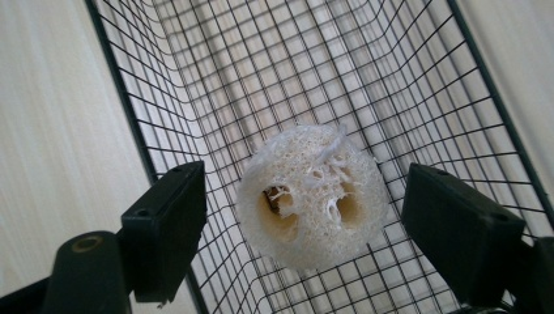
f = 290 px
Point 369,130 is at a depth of 192 millimeters.
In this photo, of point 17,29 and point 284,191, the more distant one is point 17,29.
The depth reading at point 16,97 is 217 millimeters.
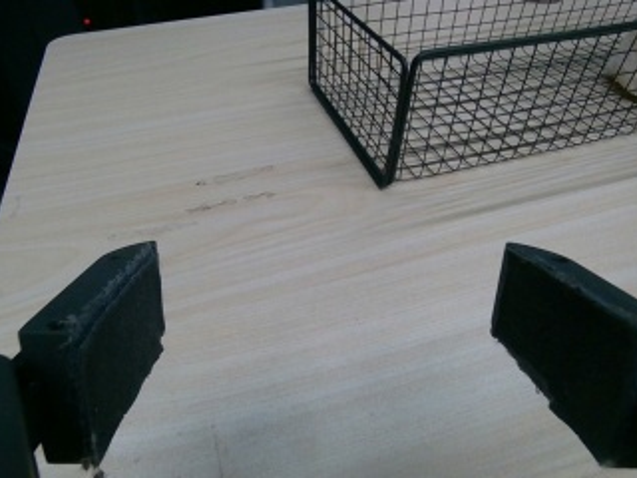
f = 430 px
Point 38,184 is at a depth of 276 millimeters.
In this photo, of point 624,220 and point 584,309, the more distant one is point 624,220.
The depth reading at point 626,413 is 70 millimeters.
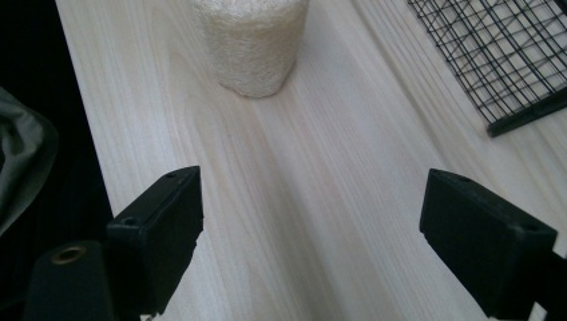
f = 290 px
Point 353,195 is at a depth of 182 millimeters.
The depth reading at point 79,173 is 295 millimeters.
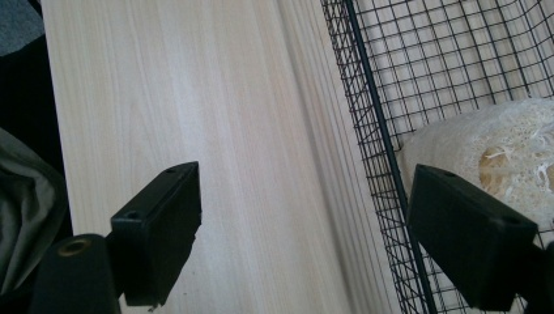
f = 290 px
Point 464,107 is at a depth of 215 millimeters.
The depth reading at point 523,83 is 213 millimeters.
